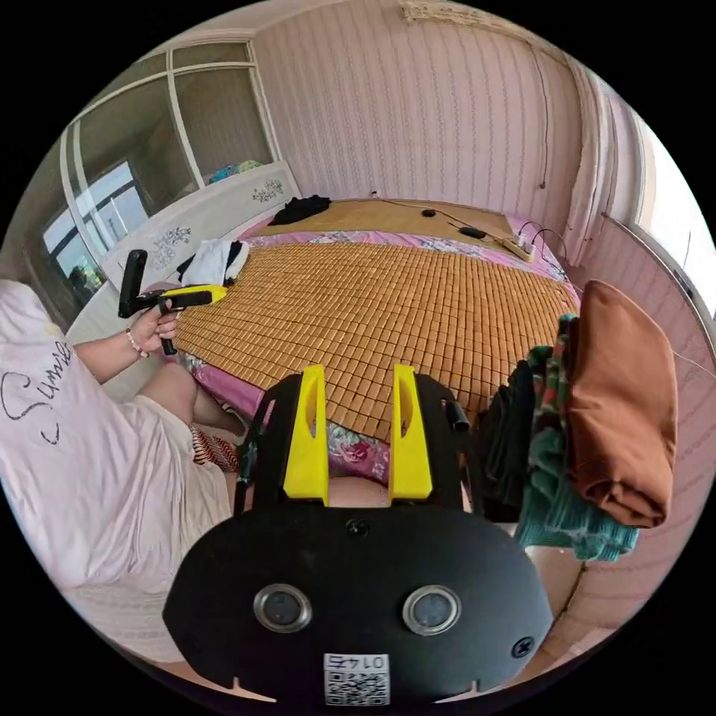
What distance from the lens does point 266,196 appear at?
4.860ft

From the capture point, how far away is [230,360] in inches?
23.37

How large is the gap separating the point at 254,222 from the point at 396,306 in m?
1.757

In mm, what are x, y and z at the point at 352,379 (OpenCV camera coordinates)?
(-17, 34, 502)

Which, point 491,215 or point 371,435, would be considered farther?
point 491,215

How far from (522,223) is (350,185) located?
5.207 ft

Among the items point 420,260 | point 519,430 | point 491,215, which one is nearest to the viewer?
point 519,430

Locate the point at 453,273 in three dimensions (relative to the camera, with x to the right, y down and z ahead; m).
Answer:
(0.369, -0.361, 0.728)

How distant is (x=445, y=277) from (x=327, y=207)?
154.1 centimetres

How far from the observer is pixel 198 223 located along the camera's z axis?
42.71 inches

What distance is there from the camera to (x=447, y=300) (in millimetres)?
632

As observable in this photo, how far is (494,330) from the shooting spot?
538 millimetres

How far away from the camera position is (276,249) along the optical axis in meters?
1.102

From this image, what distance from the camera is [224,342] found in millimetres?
651

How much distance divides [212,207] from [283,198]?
2.545 ft

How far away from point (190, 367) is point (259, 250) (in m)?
0.909

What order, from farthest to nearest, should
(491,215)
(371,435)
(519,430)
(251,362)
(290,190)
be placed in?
(290,190) → (491,215) → (251,362) → (371,435) → (519,430)

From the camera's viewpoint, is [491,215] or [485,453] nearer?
[485,453]

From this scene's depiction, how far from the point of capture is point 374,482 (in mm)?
393

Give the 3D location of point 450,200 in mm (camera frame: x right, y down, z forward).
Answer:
(807, -1462, 1407)

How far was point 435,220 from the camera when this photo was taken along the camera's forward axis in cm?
112.2

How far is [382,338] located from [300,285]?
1.506 ft

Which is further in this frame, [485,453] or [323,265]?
[323,265]
